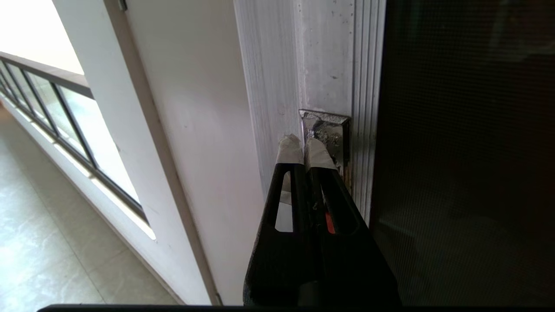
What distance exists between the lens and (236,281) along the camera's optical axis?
93.7 cm

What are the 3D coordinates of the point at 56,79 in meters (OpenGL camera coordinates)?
(-1.313, 0.452, -1.643)

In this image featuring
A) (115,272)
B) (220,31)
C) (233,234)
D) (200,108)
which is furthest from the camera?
(115,272)

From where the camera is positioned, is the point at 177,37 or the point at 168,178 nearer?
the point at 177,37

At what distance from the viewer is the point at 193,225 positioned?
975 mm

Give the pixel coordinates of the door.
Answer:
[468, 151]

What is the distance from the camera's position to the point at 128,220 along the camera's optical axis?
1.598 metres

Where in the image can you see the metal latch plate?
(331,130)

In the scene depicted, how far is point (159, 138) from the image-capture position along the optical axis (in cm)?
80.3

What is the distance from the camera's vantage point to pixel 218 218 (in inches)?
31.43

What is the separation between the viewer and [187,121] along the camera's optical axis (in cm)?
65.6

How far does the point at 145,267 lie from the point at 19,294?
860mm

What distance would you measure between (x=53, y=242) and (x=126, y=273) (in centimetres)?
90.6

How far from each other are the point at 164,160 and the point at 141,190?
1.150ft

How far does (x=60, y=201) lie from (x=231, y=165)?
3019 millimetres

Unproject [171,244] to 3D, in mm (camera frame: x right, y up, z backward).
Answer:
(-447, -365, -1168)

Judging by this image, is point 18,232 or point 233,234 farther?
point 18,232

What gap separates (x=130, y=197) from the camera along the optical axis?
1.681m

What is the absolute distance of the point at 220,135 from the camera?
0.590m
